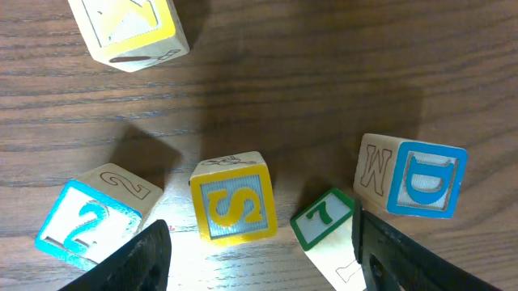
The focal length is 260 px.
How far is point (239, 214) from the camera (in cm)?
9.9
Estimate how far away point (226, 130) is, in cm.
12.5
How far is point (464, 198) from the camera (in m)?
0.142
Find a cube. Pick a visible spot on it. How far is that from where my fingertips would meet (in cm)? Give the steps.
Where the fingertips would meet: pixel (255, 240), depth ≈ 9.5 cm
Cube: pixel (231, 183), depth ≈ 9.8 cm
Ahead = object depth − fingertip depth = 9.8 − 9.5 = 0.3 cm
Right of the fingertips ≈ -0.9 cm
Down from the fingertips ≈ -2.0 cm
Total distance = √(ahead² + right² + down²) = √(0.3² + (-0.9)² + (-2.0)²) = 2.2 cm
